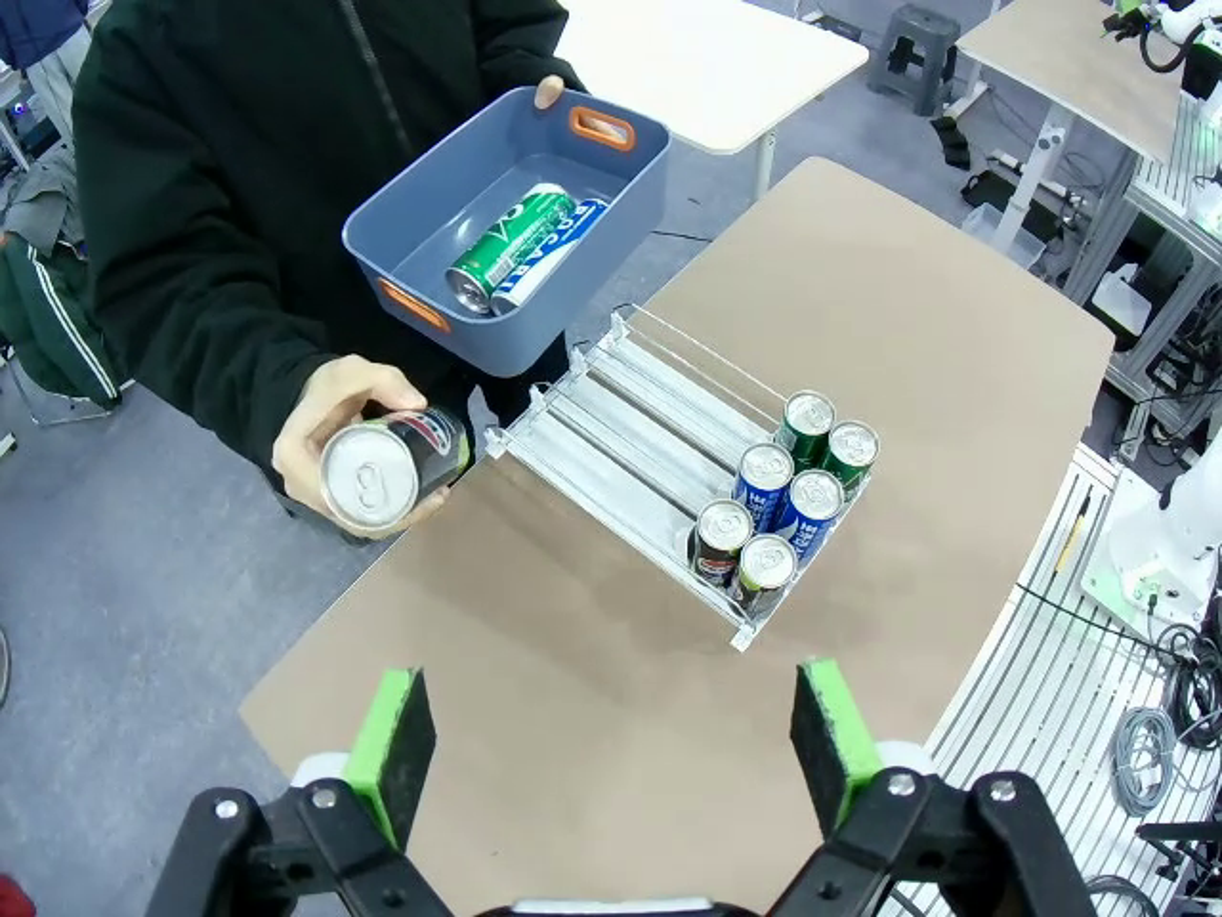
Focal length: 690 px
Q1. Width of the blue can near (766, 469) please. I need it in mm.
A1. About 44 millimetres across.

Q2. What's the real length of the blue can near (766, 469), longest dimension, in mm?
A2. It's 70 millimetres long.

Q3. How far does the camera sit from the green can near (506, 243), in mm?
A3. It's about 560 millimetres away.

